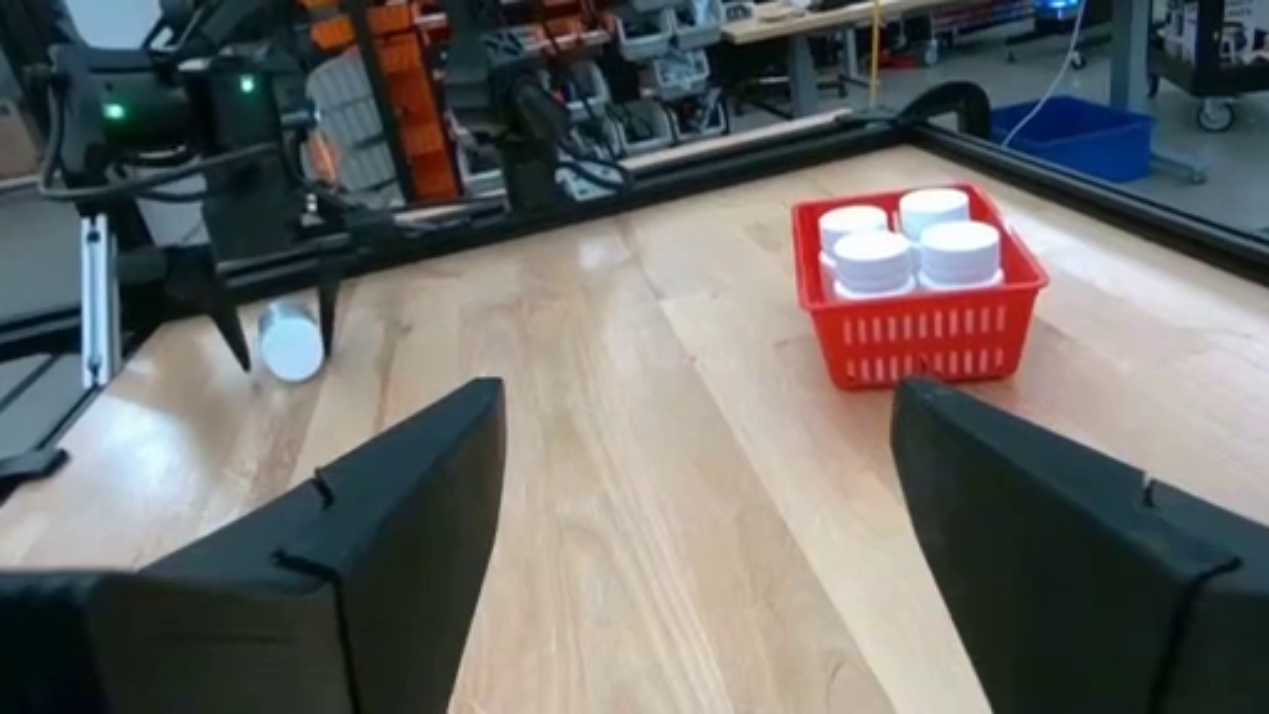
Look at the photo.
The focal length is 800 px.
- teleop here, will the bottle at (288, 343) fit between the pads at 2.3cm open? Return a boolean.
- False
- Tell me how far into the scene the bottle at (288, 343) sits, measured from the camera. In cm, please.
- 55.5cm
